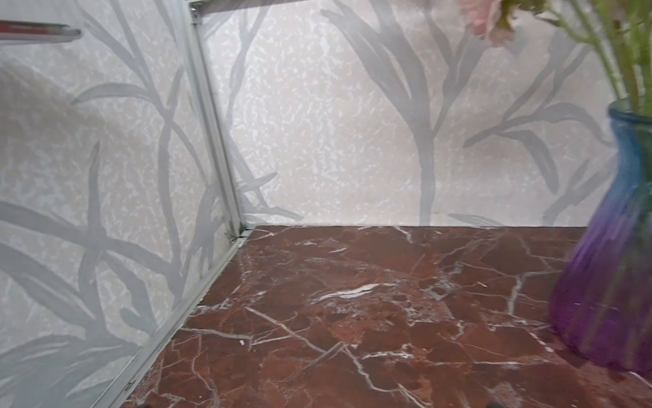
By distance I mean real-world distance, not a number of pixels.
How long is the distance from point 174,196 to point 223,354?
0.928 feet

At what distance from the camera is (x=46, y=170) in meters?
0.357

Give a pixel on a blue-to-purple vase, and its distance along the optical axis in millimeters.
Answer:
(642, 248), 280 millimeters

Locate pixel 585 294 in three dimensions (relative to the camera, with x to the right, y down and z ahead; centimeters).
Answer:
(25.4, 8.4, 32.2)

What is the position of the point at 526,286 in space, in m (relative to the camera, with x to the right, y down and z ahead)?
(0.264, 0.103, 0.432)

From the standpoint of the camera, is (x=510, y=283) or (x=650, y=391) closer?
(x=650, y=391)

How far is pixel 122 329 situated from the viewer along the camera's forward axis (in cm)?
43.7

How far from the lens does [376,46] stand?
54.6 cm

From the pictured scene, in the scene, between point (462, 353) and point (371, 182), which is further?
point (371, 182)

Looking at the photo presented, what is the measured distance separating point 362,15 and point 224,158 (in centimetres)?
33.9

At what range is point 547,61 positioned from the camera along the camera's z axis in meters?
0.509

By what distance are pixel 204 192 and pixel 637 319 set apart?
0.624 meters

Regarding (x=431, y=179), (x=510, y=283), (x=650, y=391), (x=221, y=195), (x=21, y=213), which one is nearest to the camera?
(x=650, y=391)

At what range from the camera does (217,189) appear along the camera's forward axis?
2.185 ft

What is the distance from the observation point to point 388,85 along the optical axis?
564 mm

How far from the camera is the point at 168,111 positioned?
1.784 ft

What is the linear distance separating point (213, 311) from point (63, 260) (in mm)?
184

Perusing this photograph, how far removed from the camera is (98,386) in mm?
394
